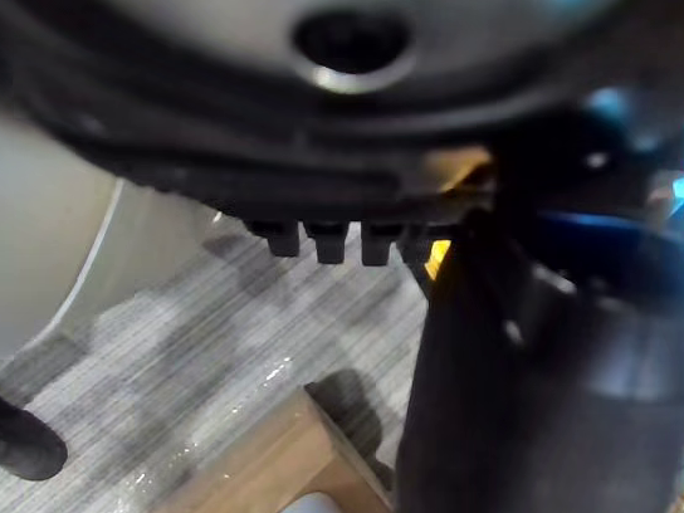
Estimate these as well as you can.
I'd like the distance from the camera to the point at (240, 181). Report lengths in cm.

It's 6.7cm away.

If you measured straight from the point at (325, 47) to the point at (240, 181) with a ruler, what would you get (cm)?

Approximately 2.8cm.

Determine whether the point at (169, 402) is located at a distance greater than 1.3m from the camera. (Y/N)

N

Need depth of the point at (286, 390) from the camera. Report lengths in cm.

Roughly 67.9cm.

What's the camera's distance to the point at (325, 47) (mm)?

Looks like 47mm.

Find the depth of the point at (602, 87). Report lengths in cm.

Roughly 4.6cm from the viewpoint.

